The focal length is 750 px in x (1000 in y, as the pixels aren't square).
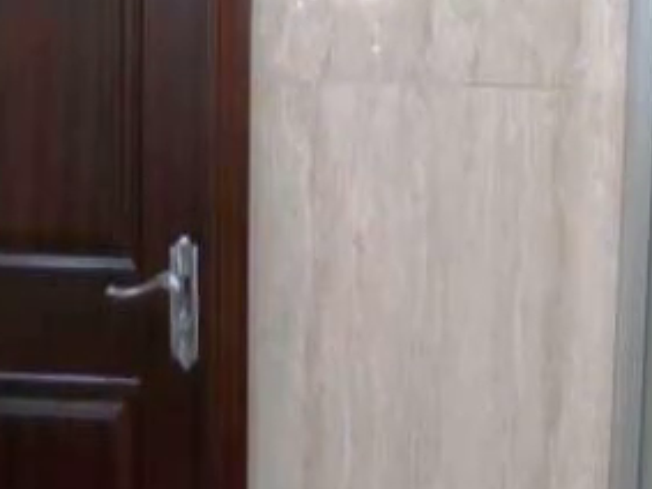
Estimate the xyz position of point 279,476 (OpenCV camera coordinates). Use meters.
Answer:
(-0.064, 0.236, 1.007)

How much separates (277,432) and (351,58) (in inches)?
15.22

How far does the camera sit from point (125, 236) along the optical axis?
1111mm

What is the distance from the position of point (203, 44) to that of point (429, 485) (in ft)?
1.85

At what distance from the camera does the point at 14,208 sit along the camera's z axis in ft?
3.68

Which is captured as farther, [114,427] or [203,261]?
[114,427]

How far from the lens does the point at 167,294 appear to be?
109.8cm

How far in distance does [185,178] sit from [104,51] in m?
0.18

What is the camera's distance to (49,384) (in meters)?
1.12

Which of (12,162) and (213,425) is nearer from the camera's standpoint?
(213,425)

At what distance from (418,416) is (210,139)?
389 millimetres

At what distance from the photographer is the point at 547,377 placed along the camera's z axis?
0.98 m

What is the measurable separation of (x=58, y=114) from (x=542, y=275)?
2.340 ft

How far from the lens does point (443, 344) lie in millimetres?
988

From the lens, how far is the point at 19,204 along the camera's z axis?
1.12 m

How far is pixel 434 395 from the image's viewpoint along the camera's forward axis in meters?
0.99

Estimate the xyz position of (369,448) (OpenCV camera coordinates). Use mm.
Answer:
(57, 206, 997)

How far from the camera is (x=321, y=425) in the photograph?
1.00 metres

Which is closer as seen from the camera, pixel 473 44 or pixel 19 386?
pixel 473 44

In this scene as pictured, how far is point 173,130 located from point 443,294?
1.412 feet

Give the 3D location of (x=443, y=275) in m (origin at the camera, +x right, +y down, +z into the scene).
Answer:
(0.154, 0.031, 0.987)
